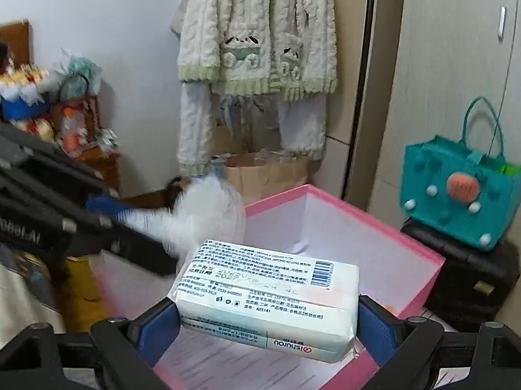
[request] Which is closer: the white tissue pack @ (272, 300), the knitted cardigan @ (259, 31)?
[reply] The white tissue pack
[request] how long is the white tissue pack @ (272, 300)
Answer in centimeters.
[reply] Around 7.3 cm
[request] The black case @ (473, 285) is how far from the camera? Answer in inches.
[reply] Around 30.5 in
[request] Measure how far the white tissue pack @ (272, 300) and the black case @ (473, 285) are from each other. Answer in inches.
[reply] Around 33.3 in
